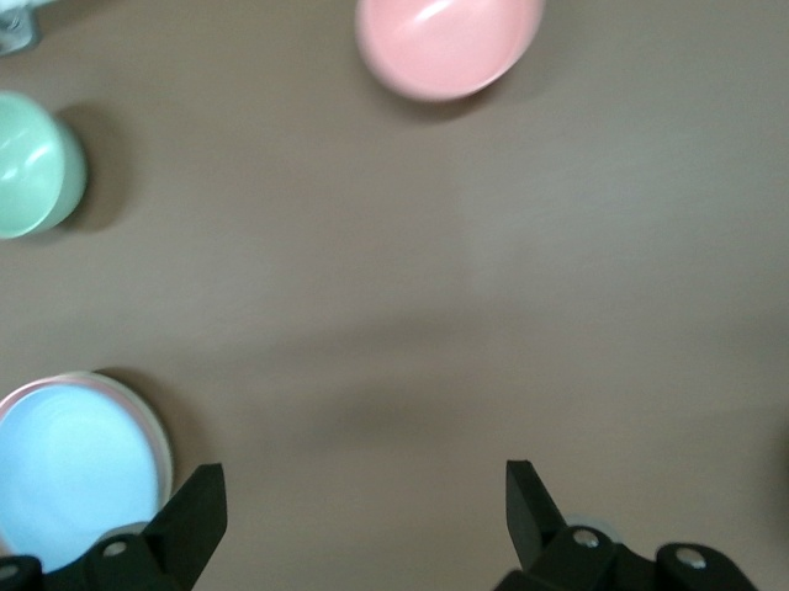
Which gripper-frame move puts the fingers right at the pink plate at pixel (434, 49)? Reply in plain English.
Estimate: 4.5 cm to the right, 24.4 cm up and 27.6 cm forward.
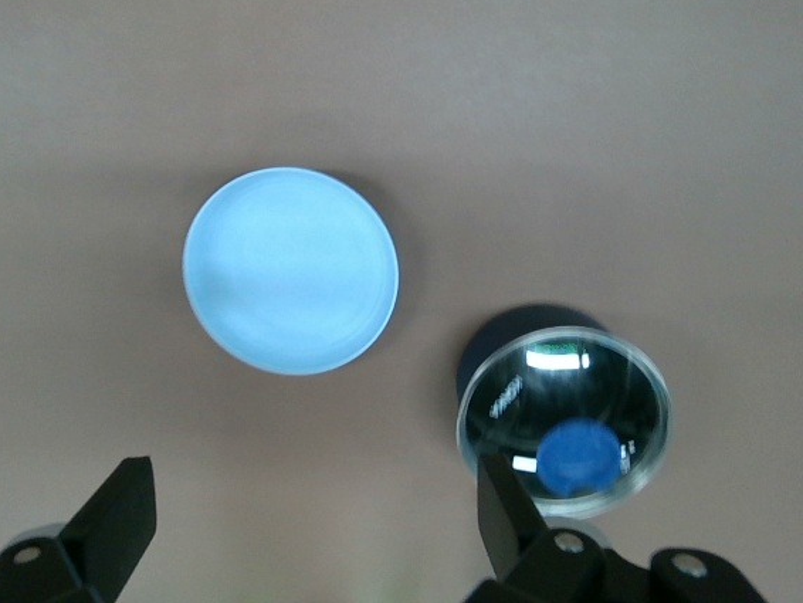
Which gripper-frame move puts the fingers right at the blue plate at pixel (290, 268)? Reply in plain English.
Estimate: 4.5 cm to the left, 1.4 cm up and 36.3 cm forward.
